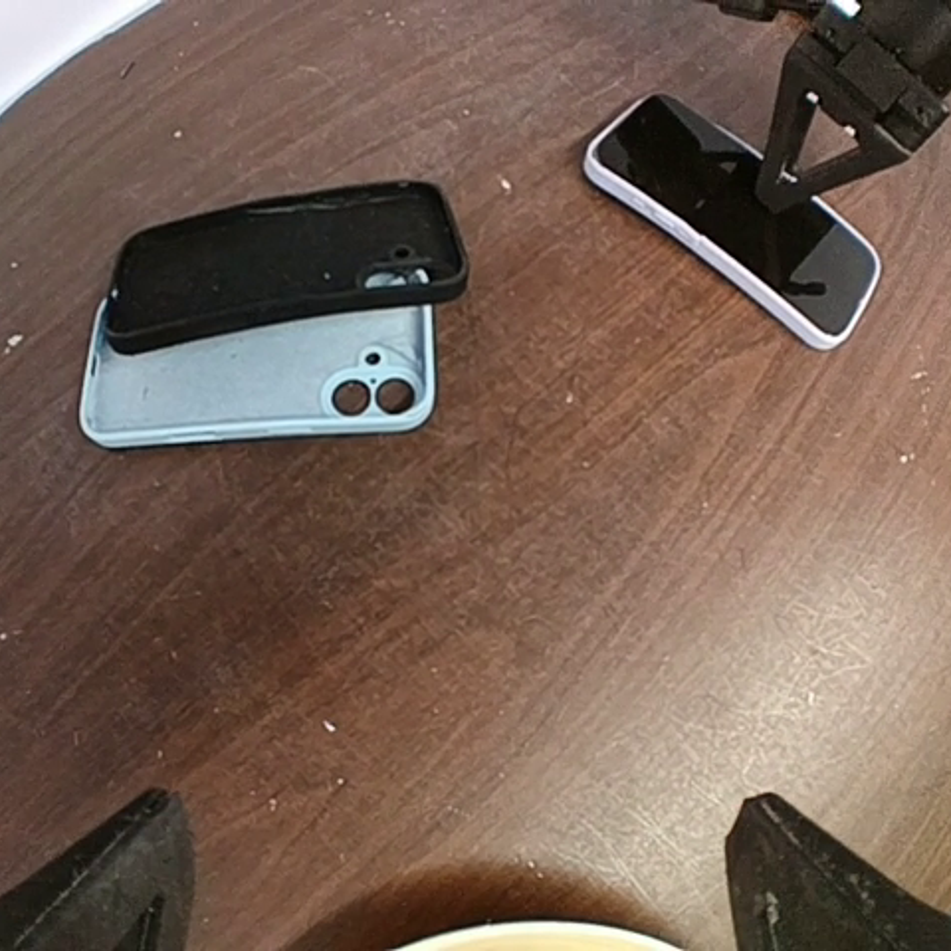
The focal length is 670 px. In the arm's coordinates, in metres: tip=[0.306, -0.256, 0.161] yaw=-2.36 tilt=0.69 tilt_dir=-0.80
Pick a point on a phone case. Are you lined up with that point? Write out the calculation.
Phone case: at (268, 262)
Spot straight below the gripper: (459, 744)
Error right in the picture ≈ -0.082 m
Error up in the picture ≈ 0.190 m
Picture right, in the arm's axes = (cos(yaw), sin(yaw)) = (cos(-2.36), sin(-2.36)) = (-0.710, -0.704)
Picture up, in the arm's axes = (-sin(yaw), cos(yaw)) = (0.704, -0.710)
Move = error right × picture right + error up × picture up = -0.082 × (-0.710, -0.704) + 0.190 × (0.704, -0.710) = (0.192, -0.077) m
New position = tip + move = (0.306, -0.256) + (0.192, -0.077) = (0.498, -0.333) m
Length of the move = √(0.192² + (-0.077)²) = 0.207 m
Lined up (within 0.02 m)? 0.207 ≥ 0.02, so no
